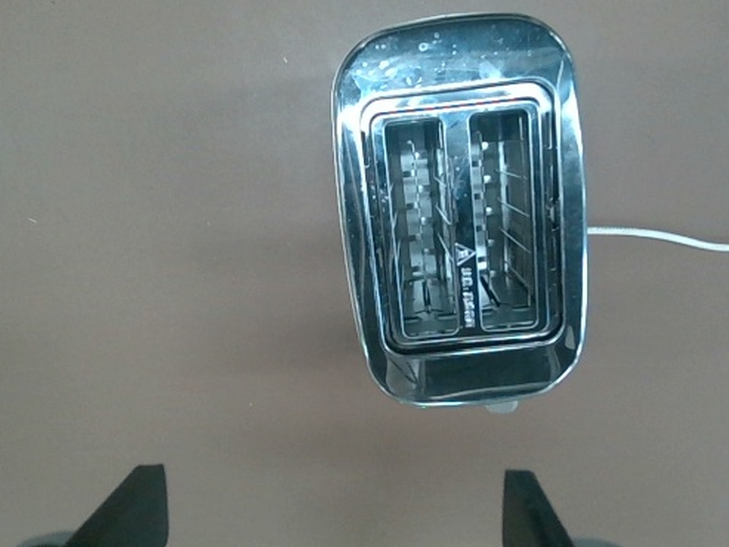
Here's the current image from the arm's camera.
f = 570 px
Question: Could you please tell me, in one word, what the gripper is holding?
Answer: Nothing

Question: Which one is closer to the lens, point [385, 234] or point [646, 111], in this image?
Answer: point [385, 234]

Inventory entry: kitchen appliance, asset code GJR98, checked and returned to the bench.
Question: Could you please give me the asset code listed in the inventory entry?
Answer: GJR98

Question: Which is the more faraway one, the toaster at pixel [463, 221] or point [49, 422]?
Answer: point [49, 422]

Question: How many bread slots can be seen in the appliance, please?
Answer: Two slots

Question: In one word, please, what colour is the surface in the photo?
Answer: Brown

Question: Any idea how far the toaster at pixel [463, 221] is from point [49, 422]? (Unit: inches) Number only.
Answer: 19.9

